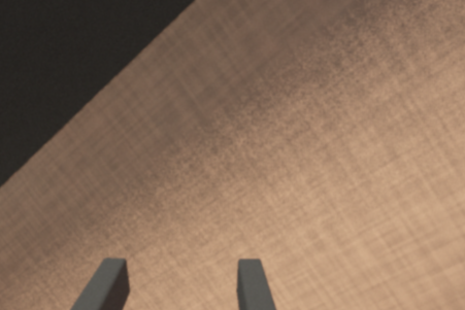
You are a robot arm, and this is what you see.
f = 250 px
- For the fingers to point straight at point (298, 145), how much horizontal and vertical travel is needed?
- Right by 66 mm, up by 37 mm.
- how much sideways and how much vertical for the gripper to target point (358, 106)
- Right by 98 mm, up by 60 mm.
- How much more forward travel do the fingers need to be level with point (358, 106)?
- Approximately 76 mm.
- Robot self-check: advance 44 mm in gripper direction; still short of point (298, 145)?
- Yep.
